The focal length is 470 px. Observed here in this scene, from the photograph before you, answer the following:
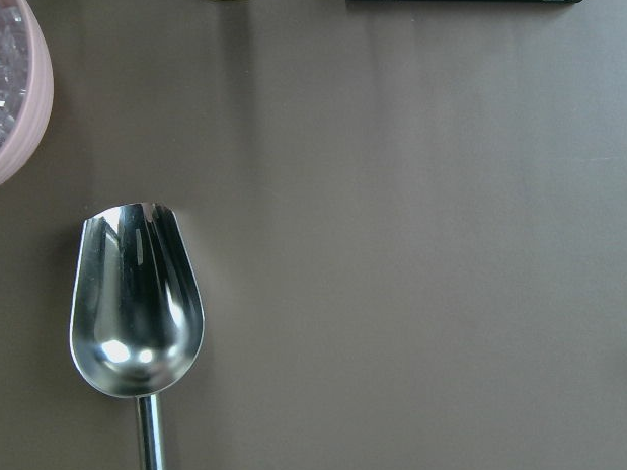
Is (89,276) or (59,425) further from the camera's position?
(59,425)

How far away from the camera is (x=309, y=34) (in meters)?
0.39

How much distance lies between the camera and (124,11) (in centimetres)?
38.0

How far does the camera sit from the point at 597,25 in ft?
1.33

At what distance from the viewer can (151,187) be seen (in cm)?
38.1

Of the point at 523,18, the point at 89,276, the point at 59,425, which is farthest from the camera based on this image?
the point at 523,18

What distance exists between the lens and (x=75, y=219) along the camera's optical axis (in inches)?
14.83

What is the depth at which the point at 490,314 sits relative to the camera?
1.307ft

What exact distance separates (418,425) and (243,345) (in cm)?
16.1

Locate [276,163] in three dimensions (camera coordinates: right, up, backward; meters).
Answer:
(-0.031, 0.059, -0.388)

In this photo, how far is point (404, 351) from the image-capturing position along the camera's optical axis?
0.39 m

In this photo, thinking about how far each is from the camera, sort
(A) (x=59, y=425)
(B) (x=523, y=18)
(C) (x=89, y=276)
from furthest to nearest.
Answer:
(B) (x=523, y=18) > (A) (x=59, y=425) > (C) (x=89, y=276)

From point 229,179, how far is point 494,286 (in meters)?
0.24

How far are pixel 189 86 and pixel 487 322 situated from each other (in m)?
0.32

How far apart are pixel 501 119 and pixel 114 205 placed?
1.088 feet

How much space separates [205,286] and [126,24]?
0.731 feet

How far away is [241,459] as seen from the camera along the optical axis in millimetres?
384

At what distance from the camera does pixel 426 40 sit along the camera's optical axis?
39.7 cm

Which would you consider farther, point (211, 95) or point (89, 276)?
point (211, 95)

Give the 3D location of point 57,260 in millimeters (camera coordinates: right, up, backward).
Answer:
(-205, -21, -376)

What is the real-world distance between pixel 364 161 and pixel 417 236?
78 millimetres

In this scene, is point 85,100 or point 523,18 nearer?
point 85,100

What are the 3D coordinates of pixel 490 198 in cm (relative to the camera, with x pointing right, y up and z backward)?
(15.1, 3.2, -39.9)
